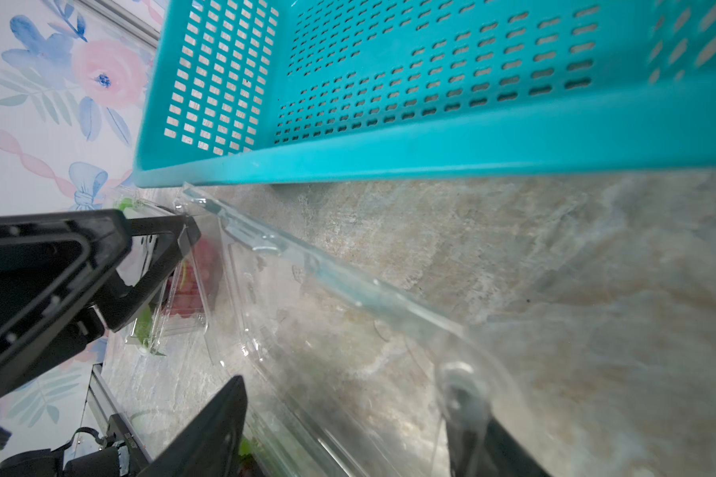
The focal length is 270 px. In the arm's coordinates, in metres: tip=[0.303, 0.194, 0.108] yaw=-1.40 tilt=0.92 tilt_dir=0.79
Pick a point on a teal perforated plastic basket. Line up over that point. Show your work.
Teal perforated plastic basket: at (310, 90)
Going straight down, the gripper lands at: (448, 356)
Gap right in the picture ~ -0.111 m
Gap up in the picture ~ 0.224 m
Picture right, in the arm's axes = (cos(yaw), sin(yaw)) = (cos(-1.40), sin(-1.40)) = (0.170, -0.985)
Picture up, in the arm's axes = (-sin(yaw), cos(yaw)) = (0.985, 0.170)
Move = gap right * picture right + gap up * picture up = -0.111 * (0.170, -0.985) + 0.224 * (0.985, 0.170) = (0.202, 0.147) m
New position = tip + move = (0.303, 0.194) + (0.202, 0.147) = (0.505, 0.341) m
Length of the move = sqrt(0.202**2 + 0.147**2) = 0.250 m
Lined up before moving (within 0.02 m)? 0.250 >= 0.02, so no
